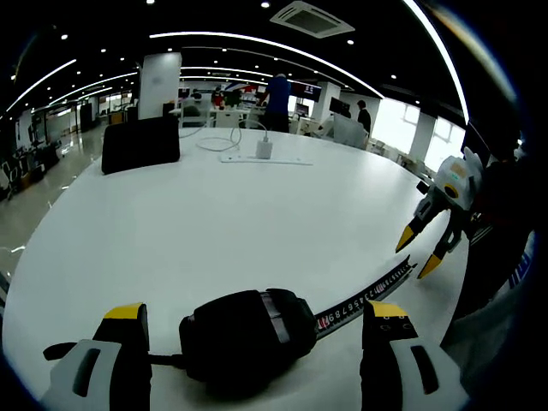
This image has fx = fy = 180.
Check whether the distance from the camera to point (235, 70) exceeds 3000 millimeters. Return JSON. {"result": true}
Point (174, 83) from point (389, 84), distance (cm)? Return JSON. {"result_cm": 624}
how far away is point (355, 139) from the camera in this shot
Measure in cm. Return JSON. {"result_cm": 147}
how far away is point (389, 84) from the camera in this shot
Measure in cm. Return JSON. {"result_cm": 327}
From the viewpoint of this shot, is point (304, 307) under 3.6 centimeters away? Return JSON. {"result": false}
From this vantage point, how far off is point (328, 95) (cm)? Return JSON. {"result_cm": 497}
